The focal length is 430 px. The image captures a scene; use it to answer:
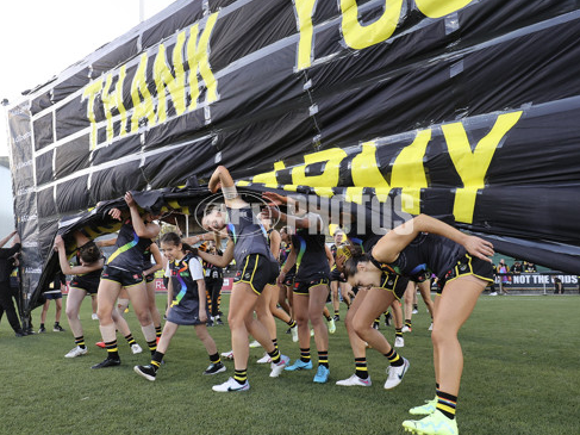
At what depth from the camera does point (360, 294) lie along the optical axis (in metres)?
4.40

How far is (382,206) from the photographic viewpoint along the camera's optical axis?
3450 millimetres

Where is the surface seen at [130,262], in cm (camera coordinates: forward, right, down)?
(491, -179, 51)

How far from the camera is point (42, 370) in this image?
4653 millimetres

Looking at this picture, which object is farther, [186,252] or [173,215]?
[173,215]

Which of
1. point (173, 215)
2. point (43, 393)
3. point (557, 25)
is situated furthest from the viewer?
point (173, 215)

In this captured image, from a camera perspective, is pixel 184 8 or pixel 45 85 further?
pixel 45 85

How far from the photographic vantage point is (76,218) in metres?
6.16

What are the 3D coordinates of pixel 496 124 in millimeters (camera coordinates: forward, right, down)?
(2989, 1458, -657)

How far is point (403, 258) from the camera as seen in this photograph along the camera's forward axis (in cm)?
308

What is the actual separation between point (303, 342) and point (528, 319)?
6004mm

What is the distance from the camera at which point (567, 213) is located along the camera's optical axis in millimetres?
2612

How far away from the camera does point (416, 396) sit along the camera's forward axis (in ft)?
11.1

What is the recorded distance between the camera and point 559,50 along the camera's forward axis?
109 inches

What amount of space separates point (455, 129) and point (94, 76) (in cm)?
590

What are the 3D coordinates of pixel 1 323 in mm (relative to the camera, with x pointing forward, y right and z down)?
(9483, -6163, 2269)

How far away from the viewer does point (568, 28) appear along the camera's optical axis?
2.72 m

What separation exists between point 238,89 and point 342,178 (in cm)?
176

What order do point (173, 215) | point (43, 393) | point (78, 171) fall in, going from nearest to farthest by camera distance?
point (43, 393) → point (173, 215) → point (78, 171)

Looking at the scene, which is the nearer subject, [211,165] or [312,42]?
[312,42]

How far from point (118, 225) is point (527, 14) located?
16.9 ft

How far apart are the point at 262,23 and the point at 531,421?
4298 mm

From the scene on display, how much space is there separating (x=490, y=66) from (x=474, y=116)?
1.18 ft
